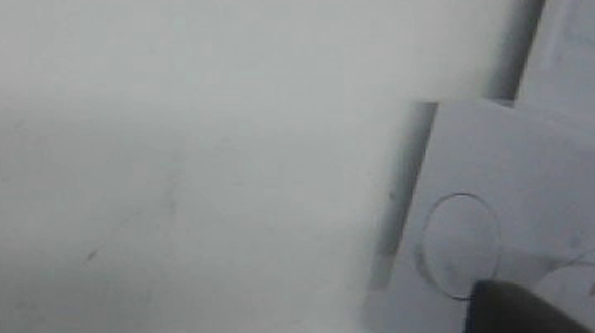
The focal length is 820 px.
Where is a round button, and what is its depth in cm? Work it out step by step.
Pixel: (461, 232)
Endpoints: (451, 296), (471, 195)
Size in the image = √((471 - 451)² + (296 - 195)²) = 103 px
Real size ≈ 3.5 cm
Distance from the camera = focal length · real size / size in the image = 820 · 3.5 / 103 = 27.9 cm
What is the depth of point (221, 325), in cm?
30.7
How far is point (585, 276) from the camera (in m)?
0.22
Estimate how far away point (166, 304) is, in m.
0.29
